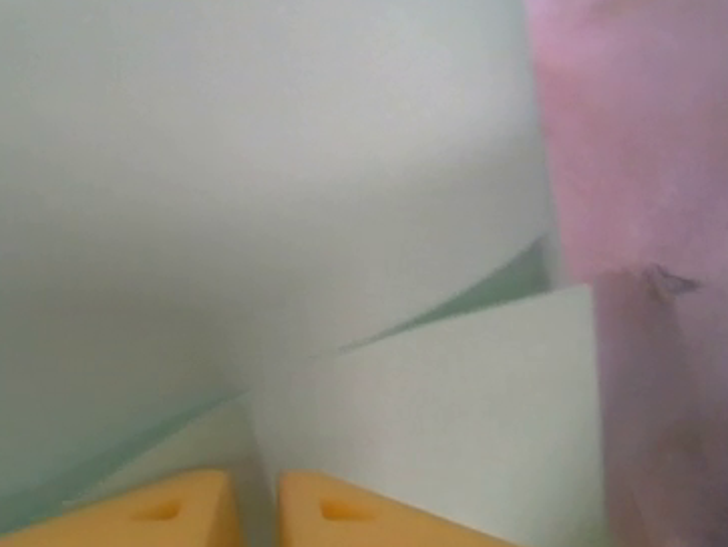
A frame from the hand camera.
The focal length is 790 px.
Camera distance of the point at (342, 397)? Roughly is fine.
It's 0.10 metres away.
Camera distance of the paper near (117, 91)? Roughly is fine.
It's 0.08 metres away.
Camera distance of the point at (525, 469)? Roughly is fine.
It's 0.12 metres away.
